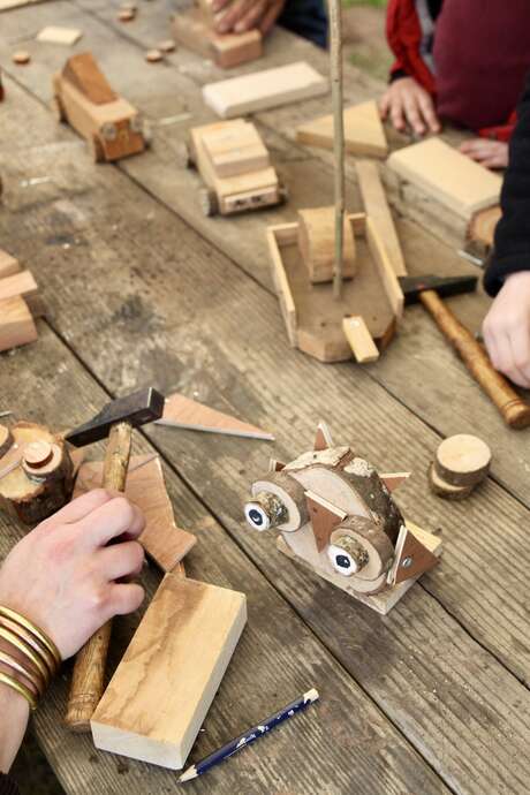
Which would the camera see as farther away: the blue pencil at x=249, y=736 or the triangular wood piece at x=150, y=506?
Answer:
triangular wood piece
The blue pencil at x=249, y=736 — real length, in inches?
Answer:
4.4
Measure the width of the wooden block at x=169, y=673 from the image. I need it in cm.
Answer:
6.6
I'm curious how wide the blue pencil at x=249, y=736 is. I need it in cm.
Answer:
0.8
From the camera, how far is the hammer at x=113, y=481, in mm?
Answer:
955
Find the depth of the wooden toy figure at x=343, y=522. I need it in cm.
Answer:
86.4
